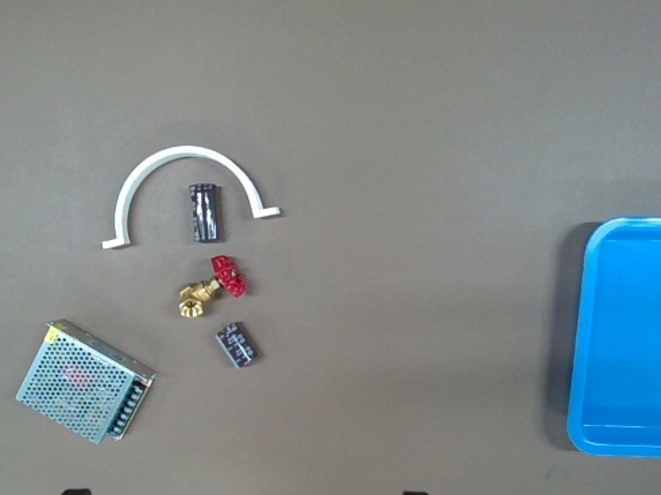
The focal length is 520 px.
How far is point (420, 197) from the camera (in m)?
0.581
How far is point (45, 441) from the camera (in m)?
0.645
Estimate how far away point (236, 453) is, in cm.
63.7
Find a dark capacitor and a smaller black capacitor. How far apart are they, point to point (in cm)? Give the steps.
Dark capacitor: pixel (204, 212), depth ~ 57.1 cm
Smaller black capacitor: pixel (236, 347), depth ~ 58.9 cm
Offset across the image ~ 15.2 cm
Depth offset = 58.9 - 57.1 = 1.8 cm
Straight-line distance = sqrt(offset across the image**2 + depth offset**2) = sqrt(15.2**2 + 1.8**2) = 15.3 cm
